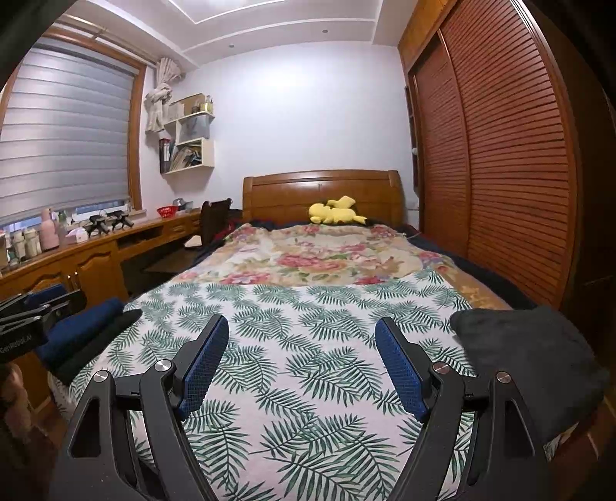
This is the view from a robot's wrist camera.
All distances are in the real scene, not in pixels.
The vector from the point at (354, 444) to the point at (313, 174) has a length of 2.1 metres.
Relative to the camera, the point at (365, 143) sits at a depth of 2.0 metres.
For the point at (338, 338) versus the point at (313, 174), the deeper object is the point at (313, 174).
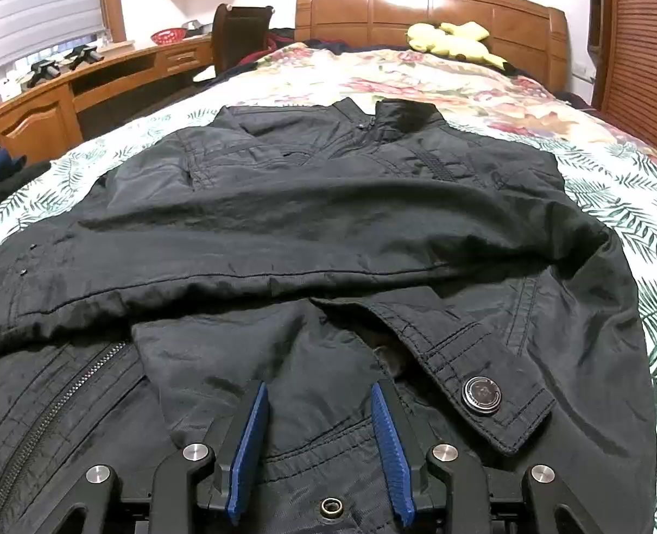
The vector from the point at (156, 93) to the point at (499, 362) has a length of 1.8 metres.
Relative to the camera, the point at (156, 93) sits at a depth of 1.4 metres.
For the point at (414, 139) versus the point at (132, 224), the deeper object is the point at (414, 139).
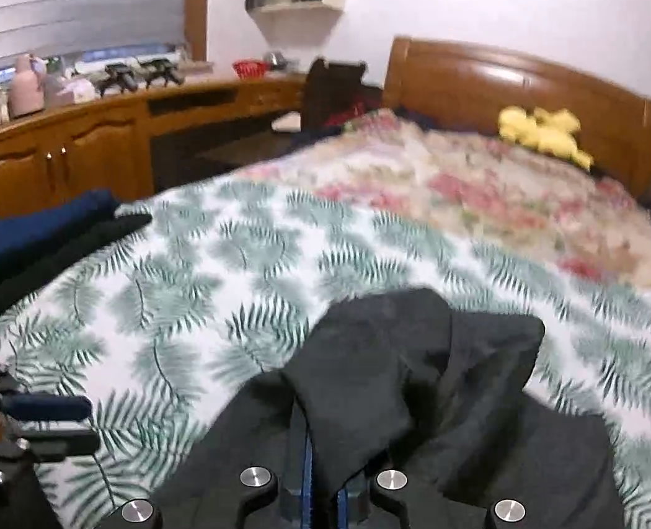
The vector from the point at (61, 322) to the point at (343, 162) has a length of 1.0 metres.
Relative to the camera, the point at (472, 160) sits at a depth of 1.4 metres.
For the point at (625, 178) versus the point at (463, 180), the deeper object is the point at (625, 178).
